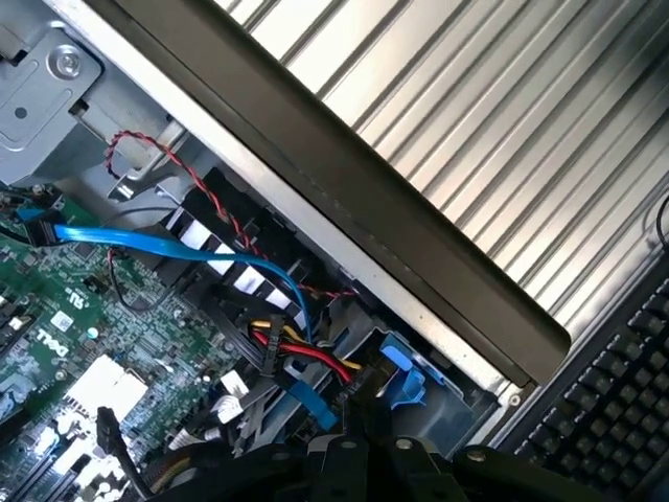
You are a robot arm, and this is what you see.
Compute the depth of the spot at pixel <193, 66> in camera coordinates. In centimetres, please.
16.6 cm.

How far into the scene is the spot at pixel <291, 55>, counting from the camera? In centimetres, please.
33.6 cm.

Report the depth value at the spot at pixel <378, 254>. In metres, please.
0.179 m.

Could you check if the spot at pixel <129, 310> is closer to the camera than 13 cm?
No.

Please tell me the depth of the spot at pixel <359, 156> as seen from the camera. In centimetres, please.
17.7 cm.

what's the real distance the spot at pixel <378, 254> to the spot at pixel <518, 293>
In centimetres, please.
7.1 cm.

